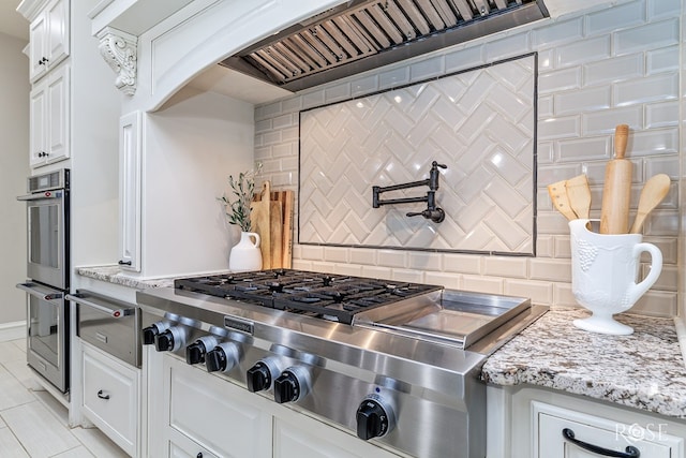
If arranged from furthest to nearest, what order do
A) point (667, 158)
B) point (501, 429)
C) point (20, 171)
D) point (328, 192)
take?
point (20, 171) → point (328, 192) → point (667, 158) → point (501, 429)

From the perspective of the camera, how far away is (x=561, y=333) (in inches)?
37.8

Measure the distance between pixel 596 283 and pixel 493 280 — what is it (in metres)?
0.46

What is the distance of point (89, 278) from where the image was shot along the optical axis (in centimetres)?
211

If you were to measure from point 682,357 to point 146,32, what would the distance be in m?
2.28

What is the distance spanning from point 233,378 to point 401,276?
79cm

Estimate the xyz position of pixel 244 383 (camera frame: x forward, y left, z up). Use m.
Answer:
(1.13, 0.29, -0.46)

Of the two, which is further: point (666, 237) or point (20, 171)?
point (20, 171)

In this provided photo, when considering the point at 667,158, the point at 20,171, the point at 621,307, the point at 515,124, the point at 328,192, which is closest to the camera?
the point at 621,307

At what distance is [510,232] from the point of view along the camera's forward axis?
4.47 feet

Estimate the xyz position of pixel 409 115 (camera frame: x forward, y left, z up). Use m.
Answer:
(1.61, -0.28, 0.48)

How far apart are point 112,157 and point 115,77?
501 mm

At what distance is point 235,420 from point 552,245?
1.17 metres

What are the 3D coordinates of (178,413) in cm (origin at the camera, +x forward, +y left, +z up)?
(142, 61, -69)

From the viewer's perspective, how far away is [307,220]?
1998 millimetres

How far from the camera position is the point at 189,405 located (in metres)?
1.37

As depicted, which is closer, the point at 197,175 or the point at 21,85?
the point at 197,175

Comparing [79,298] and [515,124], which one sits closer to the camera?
[515,124]

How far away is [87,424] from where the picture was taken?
2205 millimetres

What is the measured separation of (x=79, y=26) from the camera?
7.29ft

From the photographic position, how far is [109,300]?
188 cm

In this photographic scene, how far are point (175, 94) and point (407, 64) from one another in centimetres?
110

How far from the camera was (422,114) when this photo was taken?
1.57 meters
